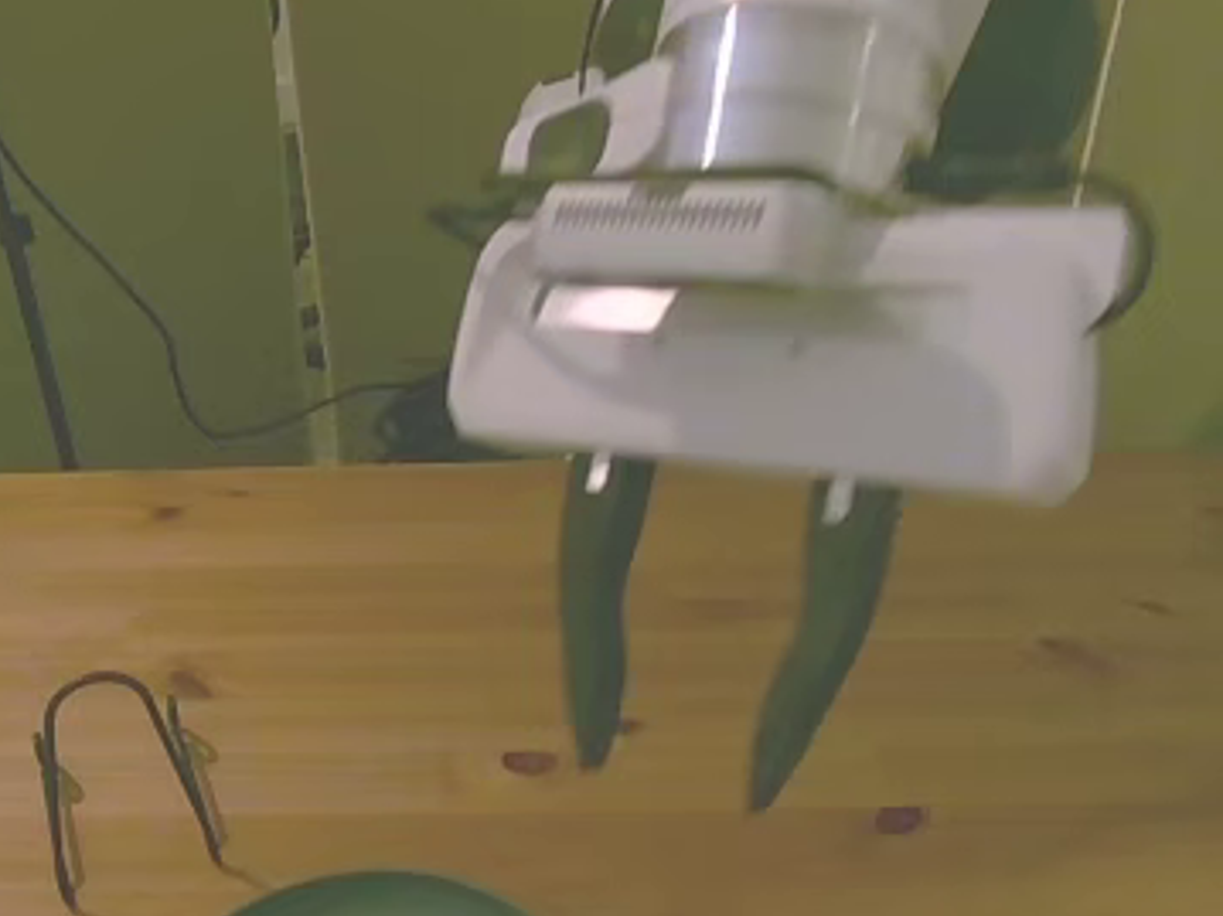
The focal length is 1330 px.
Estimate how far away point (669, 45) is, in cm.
39.6
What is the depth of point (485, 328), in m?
0.444
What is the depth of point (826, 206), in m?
0.382
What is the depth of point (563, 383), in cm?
42.6
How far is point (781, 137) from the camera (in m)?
0.368
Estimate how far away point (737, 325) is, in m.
0.393
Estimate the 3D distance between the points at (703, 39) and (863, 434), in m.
0.123
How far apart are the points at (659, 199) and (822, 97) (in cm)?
6.3
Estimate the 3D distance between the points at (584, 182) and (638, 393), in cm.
6.8
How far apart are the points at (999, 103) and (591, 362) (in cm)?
18.0
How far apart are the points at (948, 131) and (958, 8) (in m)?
0.040
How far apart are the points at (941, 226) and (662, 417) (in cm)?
9.4
